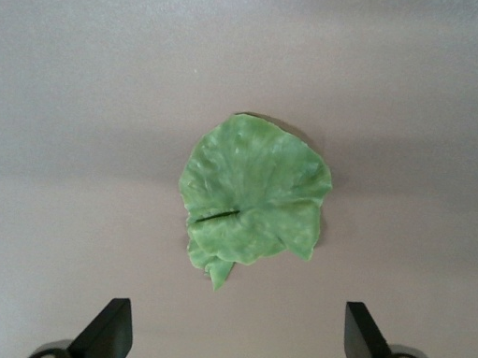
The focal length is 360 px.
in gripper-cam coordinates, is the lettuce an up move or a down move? up
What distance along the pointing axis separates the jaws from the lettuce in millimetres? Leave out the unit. 84
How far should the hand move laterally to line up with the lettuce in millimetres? right: 5
